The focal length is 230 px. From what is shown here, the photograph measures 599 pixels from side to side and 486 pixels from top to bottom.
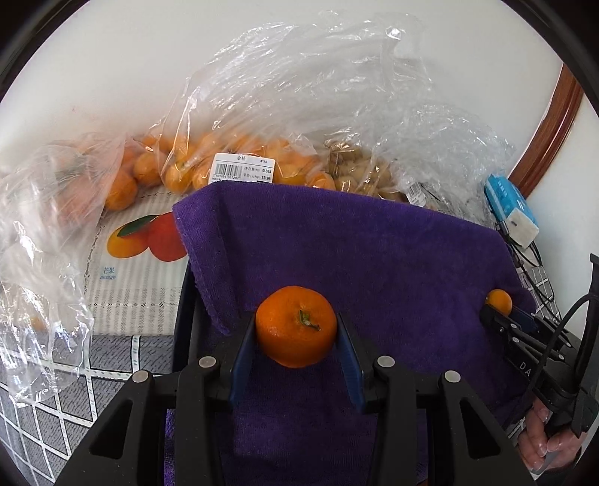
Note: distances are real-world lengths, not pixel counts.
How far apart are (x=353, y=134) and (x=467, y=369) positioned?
0.258m

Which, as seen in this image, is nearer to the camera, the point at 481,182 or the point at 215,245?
the point at 215,245

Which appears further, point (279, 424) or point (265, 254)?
point (265, 254)

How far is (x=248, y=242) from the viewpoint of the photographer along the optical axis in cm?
16.4

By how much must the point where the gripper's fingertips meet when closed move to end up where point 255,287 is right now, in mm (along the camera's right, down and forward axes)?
(-27, -16, 21)

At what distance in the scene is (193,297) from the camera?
0.386ft

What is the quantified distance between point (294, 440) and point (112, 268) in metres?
0.182

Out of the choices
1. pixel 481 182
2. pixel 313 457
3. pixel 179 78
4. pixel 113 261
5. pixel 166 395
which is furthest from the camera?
pixel 481 182

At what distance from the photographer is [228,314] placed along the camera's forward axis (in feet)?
0.414

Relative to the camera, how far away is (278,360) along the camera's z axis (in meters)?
0.103

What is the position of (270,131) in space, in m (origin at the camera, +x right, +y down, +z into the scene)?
(-0.024, -0.120, 0.192)

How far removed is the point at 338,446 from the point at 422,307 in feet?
0.409

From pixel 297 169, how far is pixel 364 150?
0.275 ft

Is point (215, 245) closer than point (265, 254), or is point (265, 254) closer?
point (215, 245)

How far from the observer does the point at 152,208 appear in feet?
0.606

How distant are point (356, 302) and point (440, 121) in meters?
0.236

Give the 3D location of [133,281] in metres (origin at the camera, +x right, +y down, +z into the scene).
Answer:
(-0.124, 0.017, 0.143)

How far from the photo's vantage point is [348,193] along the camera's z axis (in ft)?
0.574

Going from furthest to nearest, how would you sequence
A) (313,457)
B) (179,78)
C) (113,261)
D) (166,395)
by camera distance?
(179,78) → (113,261) → (313,457) → (166,395)

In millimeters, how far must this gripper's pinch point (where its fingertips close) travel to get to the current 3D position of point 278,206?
82

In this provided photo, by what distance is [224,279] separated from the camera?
0.134 metres

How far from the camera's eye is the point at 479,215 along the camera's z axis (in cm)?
26.8

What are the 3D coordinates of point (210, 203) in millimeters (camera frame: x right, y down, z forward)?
(-58, -38, 146)

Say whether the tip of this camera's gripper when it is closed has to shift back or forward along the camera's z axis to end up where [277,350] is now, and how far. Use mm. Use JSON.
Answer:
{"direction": "back", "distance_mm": 32}

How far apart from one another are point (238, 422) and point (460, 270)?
9.38 inches

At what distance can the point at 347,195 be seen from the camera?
0.174 metres

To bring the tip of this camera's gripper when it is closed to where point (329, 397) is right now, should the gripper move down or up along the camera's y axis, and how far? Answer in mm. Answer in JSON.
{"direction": "down", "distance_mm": 49}
